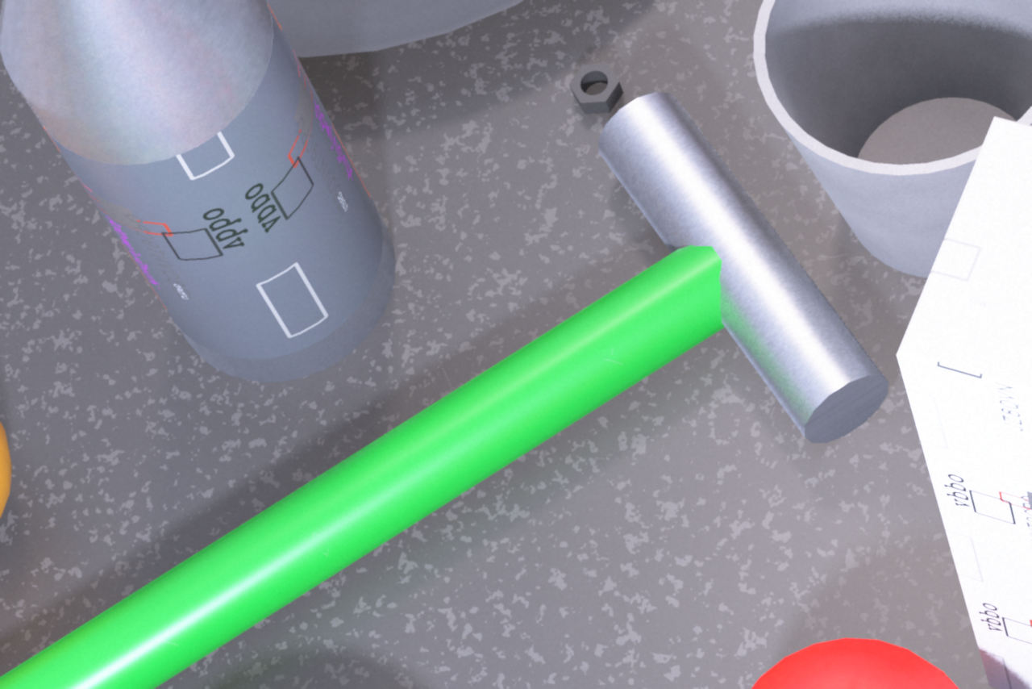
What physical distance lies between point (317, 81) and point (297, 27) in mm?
20

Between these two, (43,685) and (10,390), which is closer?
(43,685)

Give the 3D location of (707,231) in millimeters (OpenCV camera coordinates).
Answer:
(52, -31, 950)

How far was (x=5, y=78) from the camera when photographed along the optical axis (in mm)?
1058

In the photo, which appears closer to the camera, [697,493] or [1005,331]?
[1005,331]

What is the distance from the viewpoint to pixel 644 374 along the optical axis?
0.952 meters

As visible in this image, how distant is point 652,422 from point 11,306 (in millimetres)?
199

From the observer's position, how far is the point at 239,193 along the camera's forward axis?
0.902 metres

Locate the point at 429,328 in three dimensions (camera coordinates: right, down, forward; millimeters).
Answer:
(-25, -4, 986)

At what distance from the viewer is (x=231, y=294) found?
3.089ft

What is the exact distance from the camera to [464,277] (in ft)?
3.251

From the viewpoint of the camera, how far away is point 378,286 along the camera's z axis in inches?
38.72

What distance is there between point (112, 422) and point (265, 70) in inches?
6.04

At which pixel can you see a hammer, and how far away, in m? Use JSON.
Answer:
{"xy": [509, 410], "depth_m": 0.941}

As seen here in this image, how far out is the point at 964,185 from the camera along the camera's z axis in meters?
0.893

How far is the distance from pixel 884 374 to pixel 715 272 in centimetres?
5.4

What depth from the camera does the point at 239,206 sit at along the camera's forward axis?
90.6 cm

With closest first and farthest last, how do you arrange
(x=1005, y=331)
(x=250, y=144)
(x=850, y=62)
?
(x=1005, y=331) < (x=250, y=144) < (x=850, y=62)
